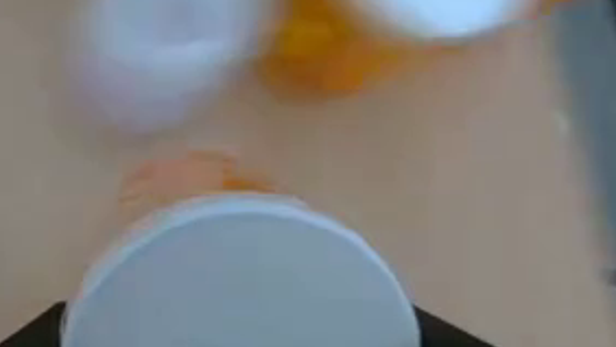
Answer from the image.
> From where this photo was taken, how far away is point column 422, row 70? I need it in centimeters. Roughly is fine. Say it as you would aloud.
Forty-one centimetres.
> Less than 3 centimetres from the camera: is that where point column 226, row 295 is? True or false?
False.
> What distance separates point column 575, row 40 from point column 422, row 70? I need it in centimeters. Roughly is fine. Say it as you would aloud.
One hundred sixteen centimetres.
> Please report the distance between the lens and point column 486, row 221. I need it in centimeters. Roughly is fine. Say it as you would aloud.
Forty-two centimetres.
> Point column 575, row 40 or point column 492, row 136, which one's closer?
Point column 492, row 136.
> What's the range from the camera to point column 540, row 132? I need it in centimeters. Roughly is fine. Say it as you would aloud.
Forty-four centimetres.
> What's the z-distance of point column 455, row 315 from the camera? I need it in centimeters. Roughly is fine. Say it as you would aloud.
Forty centimetres.
